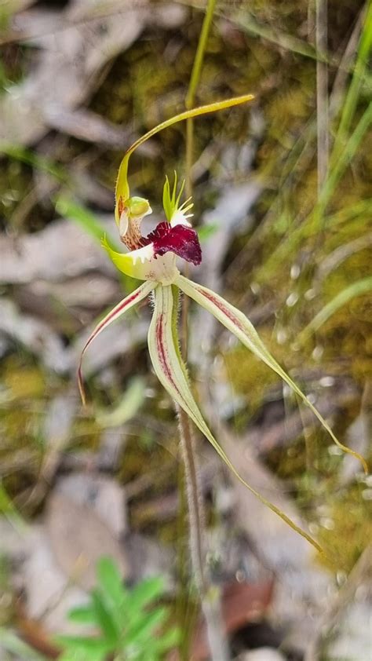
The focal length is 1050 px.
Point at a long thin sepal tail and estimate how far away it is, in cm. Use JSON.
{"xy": [181, 387], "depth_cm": 17.2}
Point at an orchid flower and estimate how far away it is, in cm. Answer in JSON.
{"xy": [166, 293], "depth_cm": 17.8}
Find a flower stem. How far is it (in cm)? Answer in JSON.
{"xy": [197, 545], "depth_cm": 20.3}
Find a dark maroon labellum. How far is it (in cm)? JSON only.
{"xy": [176, 242], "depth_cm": 17.9}
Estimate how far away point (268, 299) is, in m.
0.278
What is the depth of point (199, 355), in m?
0.277
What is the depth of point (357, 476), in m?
0.262
